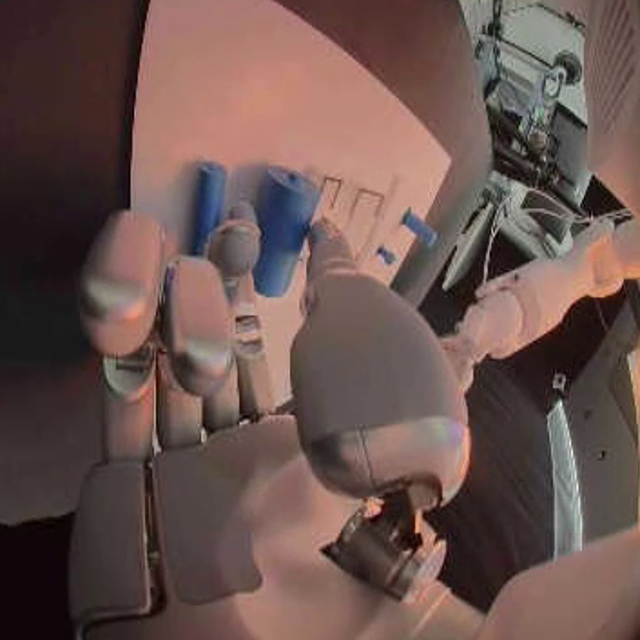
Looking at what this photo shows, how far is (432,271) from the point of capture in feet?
2.101

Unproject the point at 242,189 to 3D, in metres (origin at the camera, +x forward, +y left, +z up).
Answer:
(0.124, 0.043, 0.059)

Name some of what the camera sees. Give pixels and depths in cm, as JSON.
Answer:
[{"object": "thick cylinder", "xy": [281, 231], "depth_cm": 12.5}, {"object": "board", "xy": [265, 80], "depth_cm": 9.5}]

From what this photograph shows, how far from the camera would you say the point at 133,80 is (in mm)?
58

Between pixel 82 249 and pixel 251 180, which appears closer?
pixel 82 249

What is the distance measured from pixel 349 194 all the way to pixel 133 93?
0.476ft

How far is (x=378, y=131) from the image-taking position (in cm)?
17.2

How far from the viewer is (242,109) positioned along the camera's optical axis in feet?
0.317

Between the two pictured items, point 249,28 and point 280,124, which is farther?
point 280,124

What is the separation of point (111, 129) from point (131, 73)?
0.021 m

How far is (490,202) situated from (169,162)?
5.913 ft

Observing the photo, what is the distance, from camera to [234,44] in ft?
0.245

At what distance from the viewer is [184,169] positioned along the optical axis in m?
0.094

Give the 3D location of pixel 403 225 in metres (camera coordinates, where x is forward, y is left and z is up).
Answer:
(0.298, -0.110, 0.094)

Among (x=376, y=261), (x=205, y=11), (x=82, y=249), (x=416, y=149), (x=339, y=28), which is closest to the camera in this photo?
(x=205, y=11)

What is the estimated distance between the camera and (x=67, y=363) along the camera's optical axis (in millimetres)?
99

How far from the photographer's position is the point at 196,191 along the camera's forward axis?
0.346 ft

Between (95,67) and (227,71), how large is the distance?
0.059 meters
